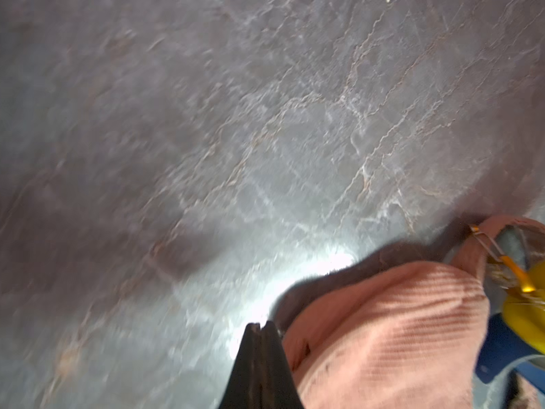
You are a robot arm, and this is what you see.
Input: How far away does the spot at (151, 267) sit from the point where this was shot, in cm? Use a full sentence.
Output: In camera coordinates, the spot at (151, 267) has a depth of 12.2 centimeters.
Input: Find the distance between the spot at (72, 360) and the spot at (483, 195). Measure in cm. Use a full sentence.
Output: A straight line from the spot at (72, 360) to the spot at (483, 195) would be 28.8 centimeters long.
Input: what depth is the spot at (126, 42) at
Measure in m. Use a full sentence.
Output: The spot at (126, 42) lies at roughly 0.111 meters from the camera.
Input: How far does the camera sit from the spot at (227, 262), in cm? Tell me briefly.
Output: The spot at (227, 262) sits 13.4 centimeters from the camera.
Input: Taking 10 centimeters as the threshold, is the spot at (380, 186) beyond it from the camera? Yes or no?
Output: yes
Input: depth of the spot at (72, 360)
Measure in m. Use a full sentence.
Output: The range from the camera to the spot at (72, 360) is 0.115 meters.
